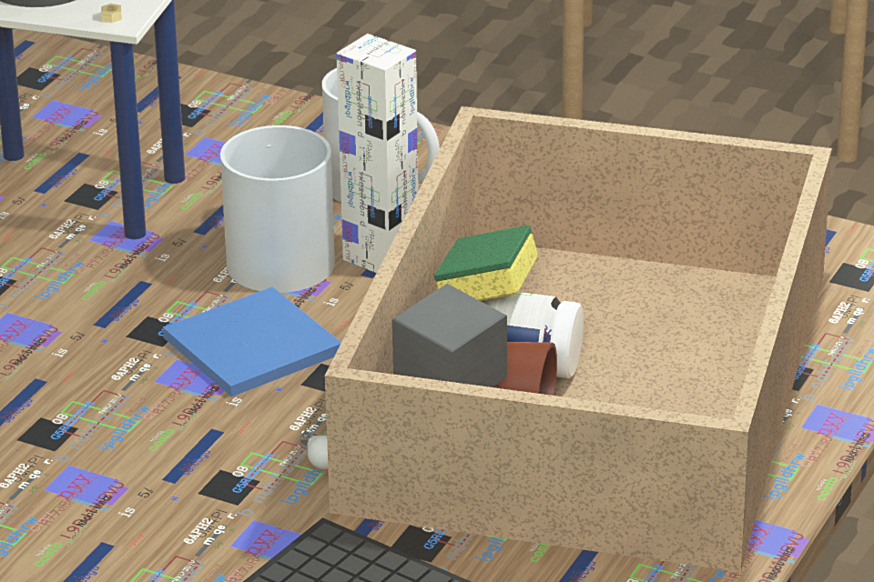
Let me know the depth of the sponge @ (489, 263). Give it in cm. Round it. Say it as you would aloud. Answer: two hundred thirty-two centimetres
Let me know the depth of the mug @ (278, 208). Give it in cm. Round it. Say it as you would aloud. Answer: two hundred forty-five centimetres
Let me know the depth of pixel (562, 109). Give it in cm. Round it. Say it as you would aloud. Answer: four hundred twenty-seven centimetres
Let me know the depth of the block @ (451, 340). Give it in cm. Round it. Say it as you would aloud. Answer: two hundred twenty-two centimetres
